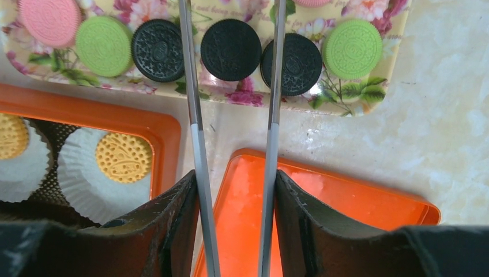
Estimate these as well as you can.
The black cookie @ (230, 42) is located 10.0 centimeters from the end effector's fingertips.
